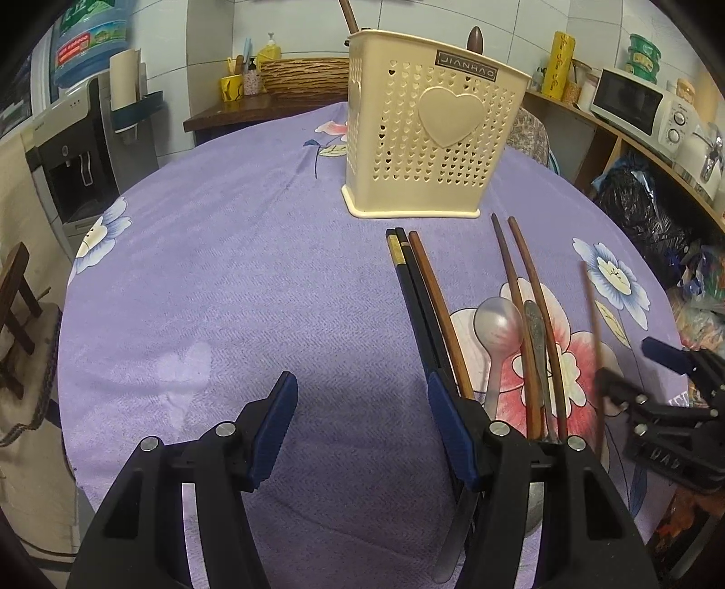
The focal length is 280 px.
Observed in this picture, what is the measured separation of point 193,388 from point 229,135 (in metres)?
0.439

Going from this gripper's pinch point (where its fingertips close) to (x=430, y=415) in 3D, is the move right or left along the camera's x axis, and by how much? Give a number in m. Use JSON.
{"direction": "right", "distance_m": 0.034}

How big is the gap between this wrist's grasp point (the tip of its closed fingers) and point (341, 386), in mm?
12

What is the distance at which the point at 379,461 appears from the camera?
0.111m

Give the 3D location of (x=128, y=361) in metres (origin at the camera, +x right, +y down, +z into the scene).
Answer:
(-0.143, 0.035, 0.121)

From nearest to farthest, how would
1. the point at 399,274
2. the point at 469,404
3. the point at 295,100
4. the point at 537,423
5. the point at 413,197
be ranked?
the point at 469,404 → the point at 537,423 → the point at 399,274 → the point at 413,197 → the point at 295,100

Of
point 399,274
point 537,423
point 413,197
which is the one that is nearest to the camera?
point 537,423

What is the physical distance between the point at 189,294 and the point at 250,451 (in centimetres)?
13.4

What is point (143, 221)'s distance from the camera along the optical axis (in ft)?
0.679

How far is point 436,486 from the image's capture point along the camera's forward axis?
0.341ft

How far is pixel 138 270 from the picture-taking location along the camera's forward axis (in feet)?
0.549

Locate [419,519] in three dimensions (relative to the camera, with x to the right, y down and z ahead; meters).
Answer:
(0.025, 0.095, 0.094)

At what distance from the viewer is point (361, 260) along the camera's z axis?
0.194 m

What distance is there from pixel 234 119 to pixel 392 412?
0.822 metres

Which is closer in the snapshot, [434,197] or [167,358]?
[167,358]

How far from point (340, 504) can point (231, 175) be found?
32.2 cm

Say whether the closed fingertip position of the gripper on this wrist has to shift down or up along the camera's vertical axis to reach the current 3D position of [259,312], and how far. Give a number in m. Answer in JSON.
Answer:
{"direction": "up", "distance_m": 0.030}

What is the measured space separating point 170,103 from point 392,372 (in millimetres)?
987

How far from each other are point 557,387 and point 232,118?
874mm

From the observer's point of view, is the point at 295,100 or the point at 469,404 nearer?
the point at 469,404

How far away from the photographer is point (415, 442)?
0.387ft

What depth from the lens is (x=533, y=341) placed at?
16.0cm

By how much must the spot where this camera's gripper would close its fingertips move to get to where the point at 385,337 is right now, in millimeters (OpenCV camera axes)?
(13, -16, 24)

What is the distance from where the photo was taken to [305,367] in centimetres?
13.8

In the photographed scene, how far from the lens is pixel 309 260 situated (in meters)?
0.188

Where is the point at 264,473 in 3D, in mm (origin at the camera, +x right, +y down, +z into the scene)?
(-28, 48, 65)

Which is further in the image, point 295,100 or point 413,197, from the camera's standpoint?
point 295,100
